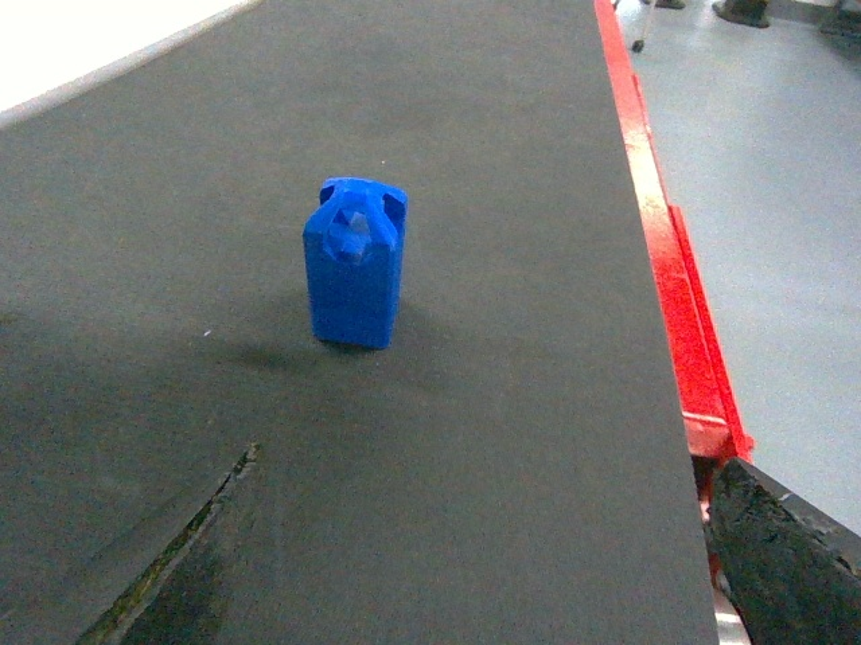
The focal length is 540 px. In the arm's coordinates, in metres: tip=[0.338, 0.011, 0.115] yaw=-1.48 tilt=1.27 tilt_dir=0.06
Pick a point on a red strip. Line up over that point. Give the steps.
Red strip: at (666, 255)
Going straight down, the gripper lands: below the picture
Offset right in the picture ≈ 0.180 m
Offset up in the picture ≈ 0.284 m
Picture right, in the arm's axes = (cos(yaw), sin(yaw)) = (cos(-1.48), sin(-1.48)) = (0.091, -0.996)
Picture up, in the arm's axes = (-sin(yaw), cos(yaw)) = (0.996, 0.091)
Move = offset right × picture right + offset up × picture up = 0.180 × (0.091, -0.996) + 0.284 × (0.996, 0.091) = (0.299, -0.153) m
Target = tip + move = (0.338, 0.011) + (0.299, -0.153) = (0.637, -0.142) m
Length of the move = √(0.299² + (-0.153)²) = 0.336 m
Lined up to begin with (within 0.02 m)? 0.336 ≥ 0.02, so no
